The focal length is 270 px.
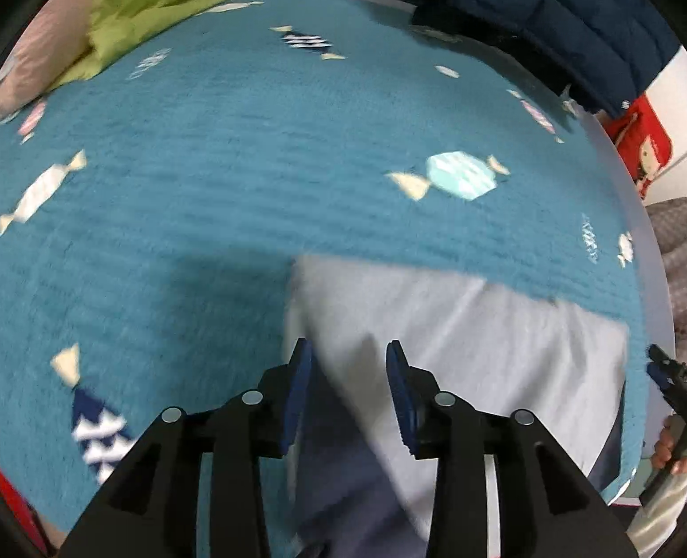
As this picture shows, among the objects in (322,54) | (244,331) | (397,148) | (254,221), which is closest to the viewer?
(244,331)

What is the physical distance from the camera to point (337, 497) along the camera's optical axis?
0.396ft

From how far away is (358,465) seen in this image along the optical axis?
129mm

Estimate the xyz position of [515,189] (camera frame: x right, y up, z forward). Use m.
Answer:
(0.223, 0.116, 0.289)

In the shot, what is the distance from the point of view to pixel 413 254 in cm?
22.0

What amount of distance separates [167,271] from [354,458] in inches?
6.94

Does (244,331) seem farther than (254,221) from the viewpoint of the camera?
No

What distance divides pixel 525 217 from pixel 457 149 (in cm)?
11.9

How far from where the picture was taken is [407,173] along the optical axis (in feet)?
0.816

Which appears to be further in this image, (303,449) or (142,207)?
(142,207)

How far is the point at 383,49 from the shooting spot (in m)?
0.351

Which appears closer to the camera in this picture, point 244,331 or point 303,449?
point 303,449

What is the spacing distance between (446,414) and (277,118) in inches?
11.19

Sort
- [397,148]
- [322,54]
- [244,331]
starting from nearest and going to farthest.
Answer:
[244,331] < [397,148] < [322,54]

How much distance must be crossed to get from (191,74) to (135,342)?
0.339 m

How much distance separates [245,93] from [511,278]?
353 mm

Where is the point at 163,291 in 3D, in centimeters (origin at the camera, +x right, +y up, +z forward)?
(-12.8, -0.9, 16.5)

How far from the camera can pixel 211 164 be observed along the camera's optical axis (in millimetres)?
207

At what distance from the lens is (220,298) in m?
0.173

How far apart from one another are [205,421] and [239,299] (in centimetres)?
11.5

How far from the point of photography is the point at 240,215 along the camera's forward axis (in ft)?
0.644

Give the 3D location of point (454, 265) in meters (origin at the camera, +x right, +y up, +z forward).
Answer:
(0.097, 0.012, 0.226)

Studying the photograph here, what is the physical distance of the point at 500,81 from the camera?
433 millimetres
